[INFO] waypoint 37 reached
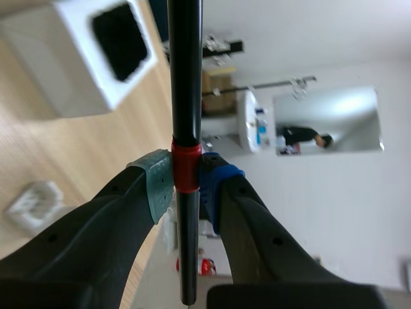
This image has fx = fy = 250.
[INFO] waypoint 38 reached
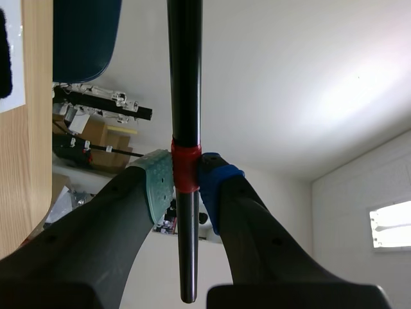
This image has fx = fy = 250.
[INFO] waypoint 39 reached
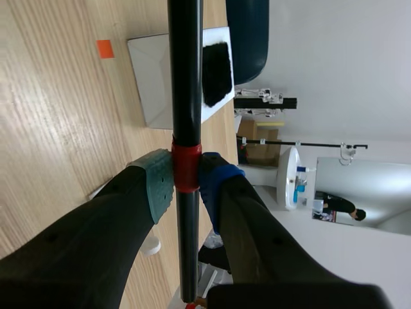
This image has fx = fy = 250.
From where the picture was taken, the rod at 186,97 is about 10.4 centimetres away.
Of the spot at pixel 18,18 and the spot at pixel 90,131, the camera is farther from the spot at pixel 90,131.
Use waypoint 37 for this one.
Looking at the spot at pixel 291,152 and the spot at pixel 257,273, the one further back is the spot at pixel 291,152.
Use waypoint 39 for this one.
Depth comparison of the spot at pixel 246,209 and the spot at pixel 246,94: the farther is the spot at pixel 246,94.
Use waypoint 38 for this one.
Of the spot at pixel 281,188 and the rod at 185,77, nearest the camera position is the rod at 185,77.
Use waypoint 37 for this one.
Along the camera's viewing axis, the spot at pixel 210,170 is 10.5 centimetres out.
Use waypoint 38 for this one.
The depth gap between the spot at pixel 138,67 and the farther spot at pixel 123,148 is 79.5 centimetres.
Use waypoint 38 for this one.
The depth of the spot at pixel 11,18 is 21.6 centimetres.
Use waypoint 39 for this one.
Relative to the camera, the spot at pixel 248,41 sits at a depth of 64.1 centimetres.
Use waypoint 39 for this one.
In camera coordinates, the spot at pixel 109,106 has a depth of 28.8 centimetres.
